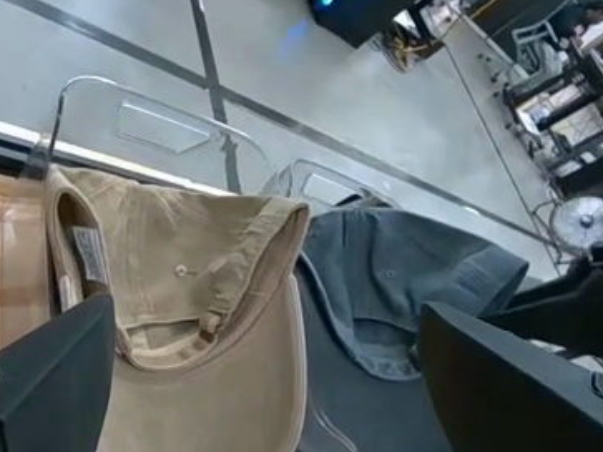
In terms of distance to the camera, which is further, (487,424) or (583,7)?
(583,7)

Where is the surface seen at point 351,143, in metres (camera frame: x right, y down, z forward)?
(0.275, -0.474, 3.171)

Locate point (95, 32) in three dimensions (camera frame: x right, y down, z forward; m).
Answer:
(-0.776, -0.729, 1.953)

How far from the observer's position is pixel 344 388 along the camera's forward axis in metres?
0.465

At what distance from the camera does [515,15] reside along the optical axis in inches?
208.86

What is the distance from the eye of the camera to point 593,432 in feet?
0.222

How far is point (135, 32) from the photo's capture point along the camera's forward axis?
2.144 metres

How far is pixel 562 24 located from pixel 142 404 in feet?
19.020

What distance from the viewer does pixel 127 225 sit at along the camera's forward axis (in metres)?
0.372

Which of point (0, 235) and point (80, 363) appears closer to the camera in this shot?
point (80, 363)

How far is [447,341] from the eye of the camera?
9.9 centimetres

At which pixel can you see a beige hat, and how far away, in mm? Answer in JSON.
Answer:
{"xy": [185, 291], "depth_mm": 381}

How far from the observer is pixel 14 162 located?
0.350 meters

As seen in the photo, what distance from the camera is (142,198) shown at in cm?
38.4

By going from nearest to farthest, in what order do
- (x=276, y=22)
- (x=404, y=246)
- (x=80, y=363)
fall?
(x=80, y=363) → (x=404, y=246) → (x=276, y=22)

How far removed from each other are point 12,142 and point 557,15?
5.756m

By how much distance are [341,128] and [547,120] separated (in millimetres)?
3275

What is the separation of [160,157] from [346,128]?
290.0 cm
